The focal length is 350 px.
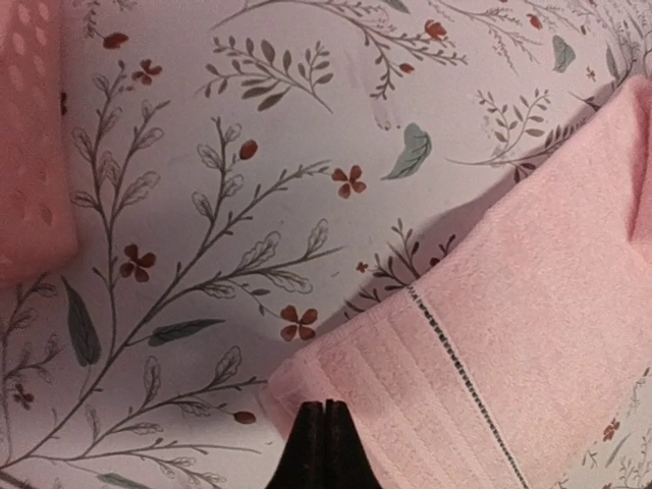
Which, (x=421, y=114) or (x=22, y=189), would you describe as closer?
(x=22, y=189)

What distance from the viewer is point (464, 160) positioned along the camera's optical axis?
134 millimetres

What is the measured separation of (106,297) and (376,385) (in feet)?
0.346

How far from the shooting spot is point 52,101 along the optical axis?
0.322ft

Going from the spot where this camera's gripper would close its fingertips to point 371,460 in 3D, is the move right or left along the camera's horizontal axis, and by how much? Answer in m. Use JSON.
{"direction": "right", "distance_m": 0.019}

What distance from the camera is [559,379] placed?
0.132 m

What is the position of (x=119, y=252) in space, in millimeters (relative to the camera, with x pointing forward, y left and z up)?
(112, 74, -5)

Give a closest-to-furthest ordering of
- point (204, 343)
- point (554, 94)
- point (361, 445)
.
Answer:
point (361, 445)
point (204, 343)
point (554, 94)

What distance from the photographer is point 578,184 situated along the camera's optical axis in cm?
13.8

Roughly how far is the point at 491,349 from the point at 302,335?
0.078 metres

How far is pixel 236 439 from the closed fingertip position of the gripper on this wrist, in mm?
46

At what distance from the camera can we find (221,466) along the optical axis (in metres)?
0.113

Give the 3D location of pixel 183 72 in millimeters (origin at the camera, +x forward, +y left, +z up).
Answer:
(118, 55, 65)

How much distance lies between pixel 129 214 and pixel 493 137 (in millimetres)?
152

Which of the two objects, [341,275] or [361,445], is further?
[341,275]

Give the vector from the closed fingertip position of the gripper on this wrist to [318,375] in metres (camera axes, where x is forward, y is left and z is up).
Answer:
(0.024, 0.002, 0.003)

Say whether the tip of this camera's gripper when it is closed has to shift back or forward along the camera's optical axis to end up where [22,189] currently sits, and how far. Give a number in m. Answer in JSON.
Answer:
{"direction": "back", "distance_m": 0.020}

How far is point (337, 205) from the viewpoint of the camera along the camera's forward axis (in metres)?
0.125

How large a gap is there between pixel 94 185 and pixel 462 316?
0.493 feet

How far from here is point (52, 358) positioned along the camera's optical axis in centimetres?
10.5

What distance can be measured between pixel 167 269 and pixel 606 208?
0.683 feet

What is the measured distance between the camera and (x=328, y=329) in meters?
0.122

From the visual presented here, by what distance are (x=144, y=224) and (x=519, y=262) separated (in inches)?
5.86

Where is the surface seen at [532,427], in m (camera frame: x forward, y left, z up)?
(0.129, -0.101, -0.090)

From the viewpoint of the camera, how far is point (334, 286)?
0.123 m

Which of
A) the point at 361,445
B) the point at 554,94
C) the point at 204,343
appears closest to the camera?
the point at 361,445

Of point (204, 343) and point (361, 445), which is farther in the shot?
point (204, 343)
